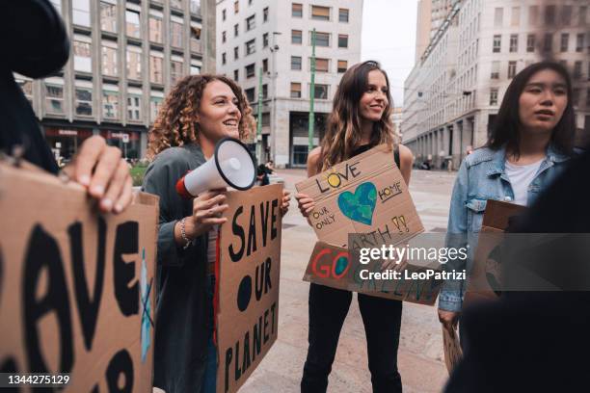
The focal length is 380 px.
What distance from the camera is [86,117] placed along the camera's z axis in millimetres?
23516

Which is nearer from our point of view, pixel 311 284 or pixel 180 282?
pixel 180 282

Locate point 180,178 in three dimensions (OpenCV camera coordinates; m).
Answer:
(-0.44, -0.07, 1.45)

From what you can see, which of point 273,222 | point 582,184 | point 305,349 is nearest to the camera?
point 582,184

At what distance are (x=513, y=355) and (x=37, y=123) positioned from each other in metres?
0.96

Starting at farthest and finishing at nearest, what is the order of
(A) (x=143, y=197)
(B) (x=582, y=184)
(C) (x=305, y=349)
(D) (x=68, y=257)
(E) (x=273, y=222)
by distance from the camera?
(C) (x=305, y=349) > (E) (x=273, y=222) > (A) (x=143, y=197) > (D) (x=68, y=257) > (B) (x=582, y=184)

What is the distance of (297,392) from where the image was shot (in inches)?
85.8

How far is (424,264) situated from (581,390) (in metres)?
1.23

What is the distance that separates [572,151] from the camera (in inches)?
21.3

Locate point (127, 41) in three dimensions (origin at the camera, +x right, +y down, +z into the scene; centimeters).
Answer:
(-1078, -997, 2427)

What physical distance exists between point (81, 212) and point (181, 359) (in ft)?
3.36

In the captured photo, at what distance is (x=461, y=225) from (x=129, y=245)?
1.47 meters

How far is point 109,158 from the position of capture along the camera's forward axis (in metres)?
0.70

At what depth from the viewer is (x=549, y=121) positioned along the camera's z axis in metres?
1.40

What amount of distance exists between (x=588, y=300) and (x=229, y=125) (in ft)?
5.06

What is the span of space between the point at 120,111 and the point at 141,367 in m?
26.8

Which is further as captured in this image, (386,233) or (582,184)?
(386,233)

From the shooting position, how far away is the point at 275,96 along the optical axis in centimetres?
3231

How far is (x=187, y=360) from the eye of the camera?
1.44 m

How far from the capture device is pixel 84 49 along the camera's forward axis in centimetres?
2292

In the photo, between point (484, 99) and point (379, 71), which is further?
point (379, 71)

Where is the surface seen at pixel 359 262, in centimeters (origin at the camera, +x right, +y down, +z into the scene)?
(29, 30, 169)

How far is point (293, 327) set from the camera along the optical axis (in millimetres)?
2965
